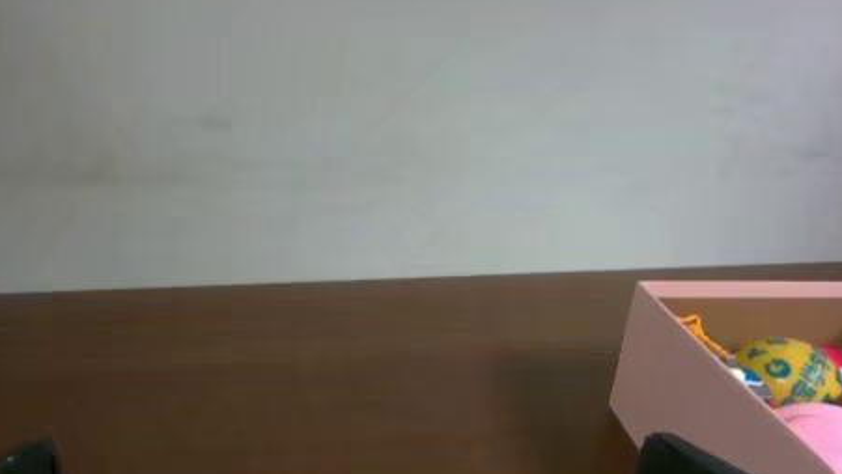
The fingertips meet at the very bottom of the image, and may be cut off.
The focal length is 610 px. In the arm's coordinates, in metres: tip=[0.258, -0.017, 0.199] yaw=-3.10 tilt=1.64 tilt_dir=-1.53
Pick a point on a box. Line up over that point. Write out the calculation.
Box: pixel (676, 394)
Going straight down, the gripper lands: below the image
Error right in the image ≈ 0.202 m
Error up in the image ≈ 0.234 m
Image right, in the arm's axes = (cos(yaw), sin(yaw)) = (cos(-3.10), sin(-3.10)) = (-0.999, -0.042)
Image up, in the arm's axes = (-sin(yaw), cos(yaw)) = (0.042, -0.999)
Move = error right · image right + error up · image up = 0.202 · (-0.999, -0.042) + 0.234 · (0.042, -0.999) = (-0.192, -0.242) m
New position = tip + move = (0.258, -0.017) + (-0.192, -0.242) = (0.066, -0.259) m
Distance to move = √((-0.192)² + (-0.242)²) = 0.309 m
Lined up already (within 0.02 m)? 0.309 ≥ 0.02, so no
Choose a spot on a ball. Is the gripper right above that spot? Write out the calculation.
Ball: pixel (792, 366)
Going straight down, the gripper lands: below the image
Error right in the image ≈ 0.290 m
Error up in the image ≈ 0.259 m
Image right, in the arm's axes = (cos(yaw), sin(yaw)) = (cos(-3.10), sin(-3.10)) = (-0.999, -0.042)
Image up, in the arm's axes = (-sin(yaw), cos(yaw)) = (0.042, -0.999)
Move = error right · image right + error up · image up = 0.290 · (-0.999, -0.042) + 0.259 · (0.042, -0.999) = (-0.279, -0.271) m
New position = tip + move = (0.258, -0.017) + (-0.279, -0.271) = (-0.021, -0.288) m
Distance to move = √((-0.279)² + (-0.271)²) = 0.389 m
Lined up (within 0.02 m)? 0.389 ≥ 0.02, so no
